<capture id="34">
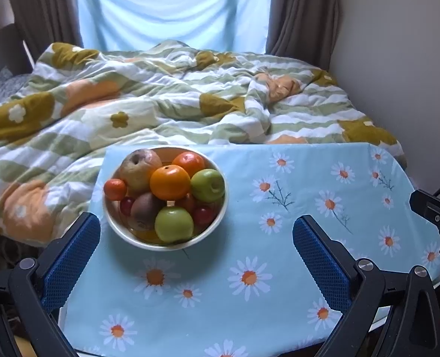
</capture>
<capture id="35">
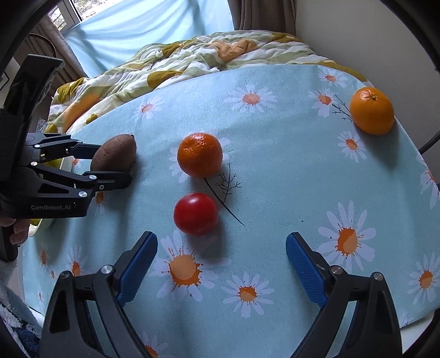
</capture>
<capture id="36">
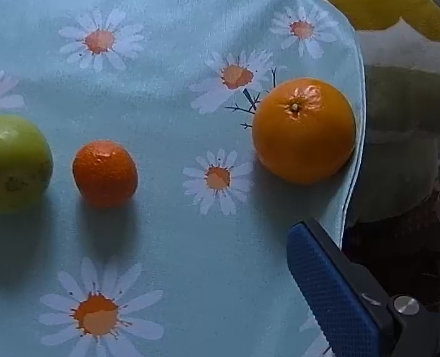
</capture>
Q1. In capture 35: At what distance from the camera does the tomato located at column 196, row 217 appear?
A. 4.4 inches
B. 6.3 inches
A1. A

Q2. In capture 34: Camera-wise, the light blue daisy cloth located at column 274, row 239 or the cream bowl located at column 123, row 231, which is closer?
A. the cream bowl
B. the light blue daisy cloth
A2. A

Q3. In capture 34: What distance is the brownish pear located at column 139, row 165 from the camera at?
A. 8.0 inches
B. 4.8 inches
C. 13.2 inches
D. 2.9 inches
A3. C

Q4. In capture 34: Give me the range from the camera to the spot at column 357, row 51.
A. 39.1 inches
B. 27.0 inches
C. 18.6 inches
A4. A

